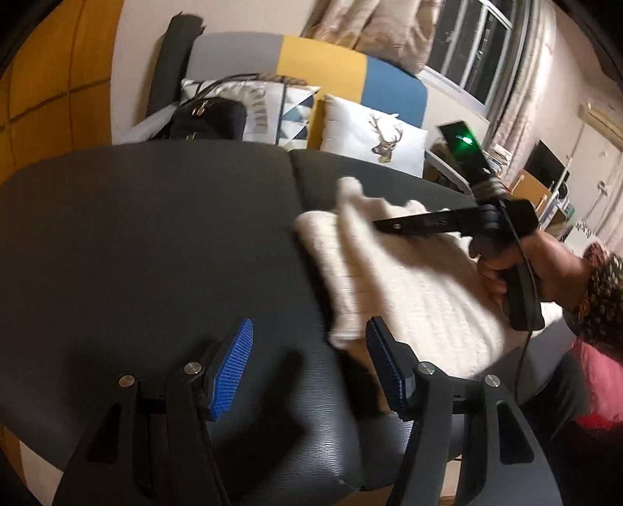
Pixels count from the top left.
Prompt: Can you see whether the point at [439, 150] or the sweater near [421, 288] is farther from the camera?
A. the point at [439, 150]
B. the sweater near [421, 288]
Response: A.

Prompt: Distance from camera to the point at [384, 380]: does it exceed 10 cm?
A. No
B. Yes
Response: A.

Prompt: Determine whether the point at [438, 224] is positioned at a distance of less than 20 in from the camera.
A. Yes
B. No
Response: A.

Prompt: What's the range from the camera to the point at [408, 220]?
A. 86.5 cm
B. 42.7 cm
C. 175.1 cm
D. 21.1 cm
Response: D.

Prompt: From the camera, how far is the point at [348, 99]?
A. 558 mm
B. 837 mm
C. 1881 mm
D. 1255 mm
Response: B.

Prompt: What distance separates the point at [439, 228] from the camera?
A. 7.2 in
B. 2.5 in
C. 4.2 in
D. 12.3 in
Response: A.

